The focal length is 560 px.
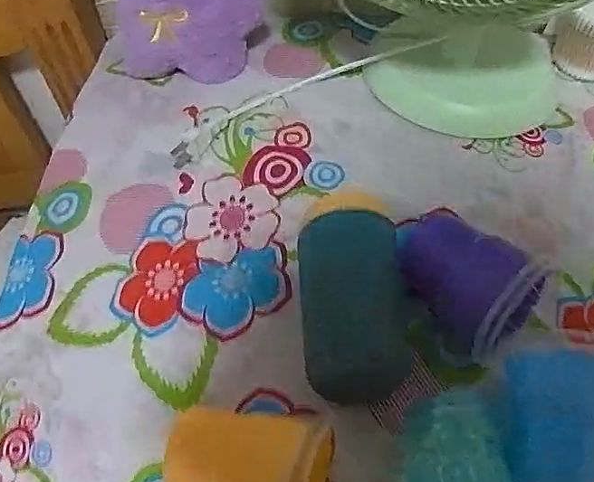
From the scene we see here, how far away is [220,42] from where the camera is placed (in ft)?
1.51

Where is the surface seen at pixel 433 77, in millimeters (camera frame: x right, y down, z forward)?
(110, -141, 446)

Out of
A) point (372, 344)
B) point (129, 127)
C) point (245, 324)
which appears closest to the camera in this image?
point (372, 344)

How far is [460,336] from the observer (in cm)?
29.8

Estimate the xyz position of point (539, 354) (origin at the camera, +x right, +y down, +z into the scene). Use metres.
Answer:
(0.123, 0.055, 0.261)

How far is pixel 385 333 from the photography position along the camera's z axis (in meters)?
0.29

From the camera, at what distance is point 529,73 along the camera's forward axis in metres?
0.45

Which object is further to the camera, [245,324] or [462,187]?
[462,187]

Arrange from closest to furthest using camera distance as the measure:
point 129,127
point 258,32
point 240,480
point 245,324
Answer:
point 240,480 < point 245,324 < point 129,127 < point 258,32

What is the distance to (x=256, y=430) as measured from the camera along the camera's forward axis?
0.26 m

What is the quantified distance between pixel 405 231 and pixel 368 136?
0.13 m

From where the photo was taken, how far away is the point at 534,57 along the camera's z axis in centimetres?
46.0

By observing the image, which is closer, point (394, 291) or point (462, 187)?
point (394, 291)

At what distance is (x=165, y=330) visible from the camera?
1.177 feet

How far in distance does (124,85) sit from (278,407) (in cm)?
35.1

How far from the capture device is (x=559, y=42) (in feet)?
1.56

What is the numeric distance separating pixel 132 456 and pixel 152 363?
0.201 ft

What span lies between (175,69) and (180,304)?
0.809 ft

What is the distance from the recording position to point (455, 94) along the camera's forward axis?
1.430ft

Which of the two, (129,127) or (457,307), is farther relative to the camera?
(129,127)

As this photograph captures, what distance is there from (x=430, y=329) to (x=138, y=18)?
353 millimetres

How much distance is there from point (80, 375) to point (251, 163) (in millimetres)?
204

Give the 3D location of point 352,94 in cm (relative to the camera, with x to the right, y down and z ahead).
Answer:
(4.6, -12.8, 47.1)
